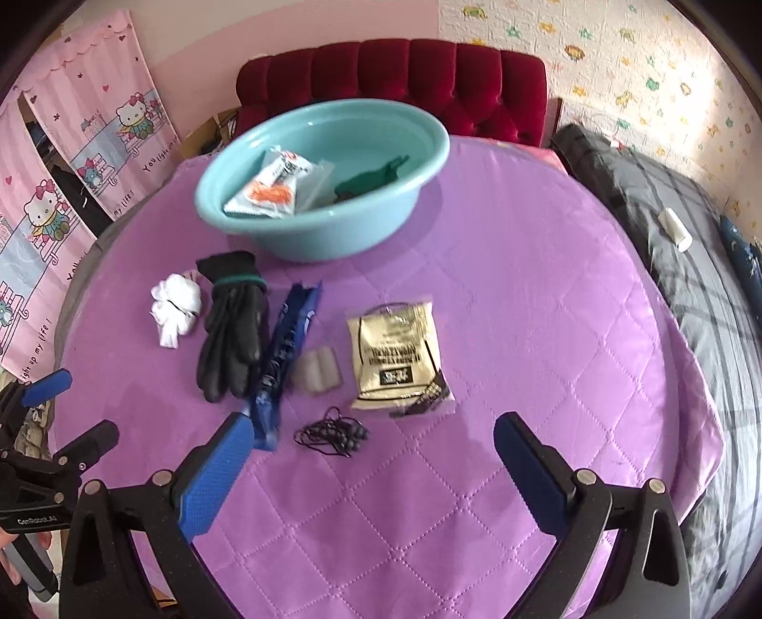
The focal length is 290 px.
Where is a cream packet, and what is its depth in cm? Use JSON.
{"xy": [398, 355], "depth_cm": 22.4}
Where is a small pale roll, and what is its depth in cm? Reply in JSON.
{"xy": [317, 372], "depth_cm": 22.8}
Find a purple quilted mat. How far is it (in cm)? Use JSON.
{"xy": [524, 334], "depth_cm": 23.0}
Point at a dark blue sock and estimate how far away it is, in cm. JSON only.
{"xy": [286, 343], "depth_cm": 23.5}
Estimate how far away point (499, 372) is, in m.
0.219
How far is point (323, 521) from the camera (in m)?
0.184
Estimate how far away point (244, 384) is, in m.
0.225
